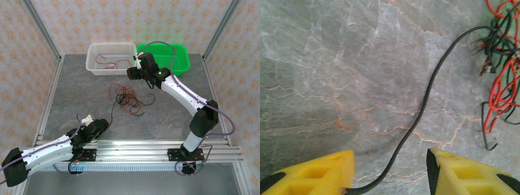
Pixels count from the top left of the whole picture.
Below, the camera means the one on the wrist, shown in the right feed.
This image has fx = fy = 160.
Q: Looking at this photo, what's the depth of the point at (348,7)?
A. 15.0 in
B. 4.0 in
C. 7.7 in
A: B
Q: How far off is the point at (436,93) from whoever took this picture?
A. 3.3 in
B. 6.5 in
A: B
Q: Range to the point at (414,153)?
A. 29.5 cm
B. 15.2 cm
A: B
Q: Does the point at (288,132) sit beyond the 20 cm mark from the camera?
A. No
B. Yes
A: A
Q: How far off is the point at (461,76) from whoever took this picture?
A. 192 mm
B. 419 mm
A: A
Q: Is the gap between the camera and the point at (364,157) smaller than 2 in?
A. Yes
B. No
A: B
